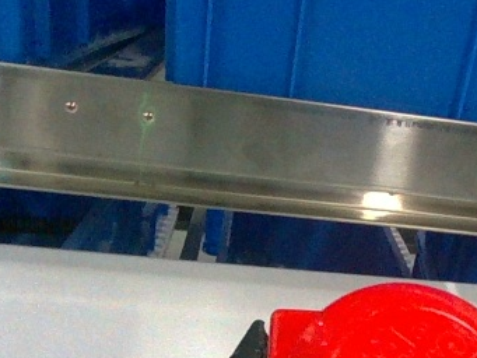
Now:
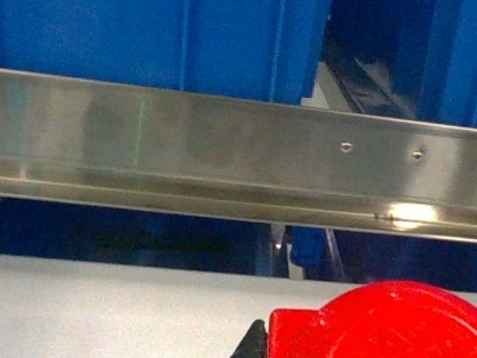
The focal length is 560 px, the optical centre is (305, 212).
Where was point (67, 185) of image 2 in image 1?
out of view
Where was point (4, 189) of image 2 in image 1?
out of view
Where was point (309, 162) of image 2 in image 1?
[32, 122]
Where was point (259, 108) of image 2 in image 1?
out of view
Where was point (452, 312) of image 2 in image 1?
on the gripper
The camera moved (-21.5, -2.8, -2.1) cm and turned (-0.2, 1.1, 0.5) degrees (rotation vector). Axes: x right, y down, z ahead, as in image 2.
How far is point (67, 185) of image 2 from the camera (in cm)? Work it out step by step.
Same point in image 1: out of view, so can't triangulate
Estimated depth ~ 43.9 cm
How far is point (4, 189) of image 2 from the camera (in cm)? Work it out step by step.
Same point in image 1: out of view, so can't triangulate
Estimated depth ~ 43.1 cm
